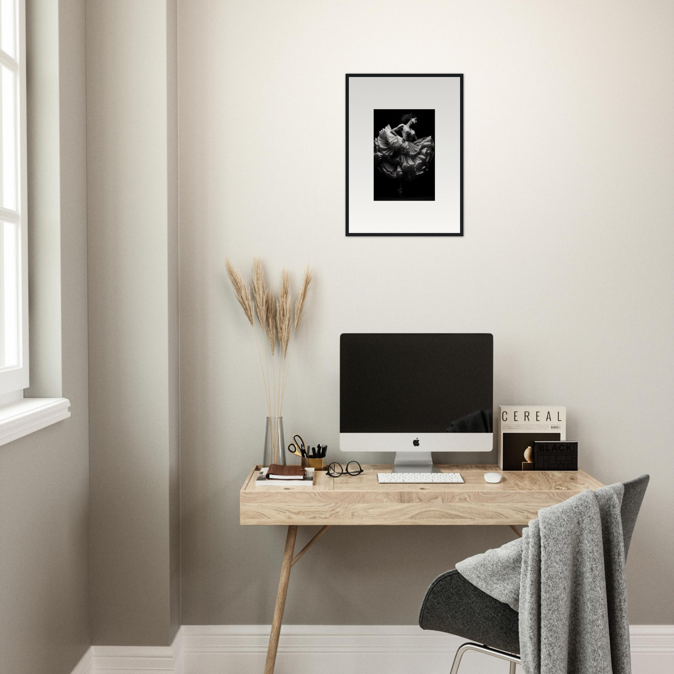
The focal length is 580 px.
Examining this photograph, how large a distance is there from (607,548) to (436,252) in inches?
47.2

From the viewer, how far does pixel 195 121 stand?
2.20 metres

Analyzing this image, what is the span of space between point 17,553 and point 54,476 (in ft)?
0.88

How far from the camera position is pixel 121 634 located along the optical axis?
2.09 m

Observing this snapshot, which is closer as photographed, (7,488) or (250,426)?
(7,488)

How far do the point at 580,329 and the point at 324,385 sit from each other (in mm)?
1011

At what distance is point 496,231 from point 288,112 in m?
0.92

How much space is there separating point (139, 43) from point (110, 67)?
0.14 metres

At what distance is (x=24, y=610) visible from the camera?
162cm

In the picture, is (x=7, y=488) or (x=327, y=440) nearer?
(x=7, y=488)

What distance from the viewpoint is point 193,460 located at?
223 centimetres

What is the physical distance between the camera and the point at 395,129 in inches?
86.7

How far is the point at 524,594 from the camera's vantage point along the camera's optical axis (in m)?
1.35

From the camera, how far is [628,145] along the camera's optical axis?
86.7 inches

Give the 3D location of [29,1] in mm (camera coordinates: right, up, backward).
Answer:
(-962, 1048, -1801)

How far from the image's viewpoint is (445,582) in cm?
156

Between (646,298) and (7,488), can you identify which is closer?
(7,488)

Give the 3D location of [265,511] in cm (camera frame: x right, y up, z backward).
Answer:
(-23, -56, -185)

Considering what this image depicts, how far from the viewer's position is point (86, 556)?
2.05m

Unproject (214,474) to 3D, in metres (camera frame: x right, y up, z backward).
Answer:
(-0.47, -0.53, -2.24)

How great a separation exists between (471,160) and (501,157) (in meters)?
0.11
